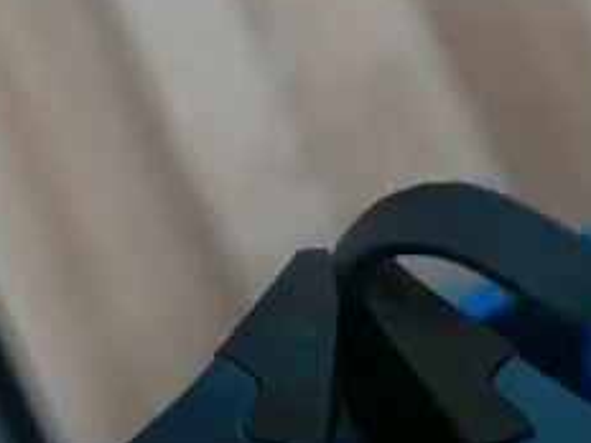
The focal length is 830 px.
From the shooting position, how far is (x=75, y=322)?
296 mm

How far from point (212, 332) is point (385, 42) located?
4.45 inches

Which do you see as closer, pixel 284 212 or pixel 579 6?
pixel 579 6

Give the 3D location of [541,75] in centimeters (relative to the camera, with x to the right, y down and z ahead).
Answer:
(7.2, -4.4, 24.3)

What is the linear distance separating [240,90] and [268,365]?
0.663 ft

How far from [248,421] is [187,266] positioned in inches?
8.72

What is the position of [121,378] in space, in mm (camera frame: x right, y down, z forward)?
(-62, 55, 296)

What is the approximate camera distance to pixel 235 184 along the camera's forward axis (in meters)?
0.27

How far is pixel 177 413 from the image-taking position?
64mm

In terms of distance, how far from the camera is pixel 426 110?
0.25 m

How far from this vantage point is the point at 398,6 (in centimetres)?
24.9

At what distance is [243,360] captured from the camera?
7.3 cm

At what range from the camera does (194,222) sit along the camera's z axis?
278mm

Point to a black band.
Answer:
(559, 296)

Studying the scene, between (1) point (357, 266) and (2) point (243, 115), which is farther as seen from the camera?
(2) point (243, 115)

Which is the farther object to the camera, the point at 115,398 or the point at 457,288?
the point at 115,398

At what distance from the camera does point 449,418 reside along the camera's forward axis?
65 mm

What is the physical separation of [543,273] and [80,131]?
8.23 inches
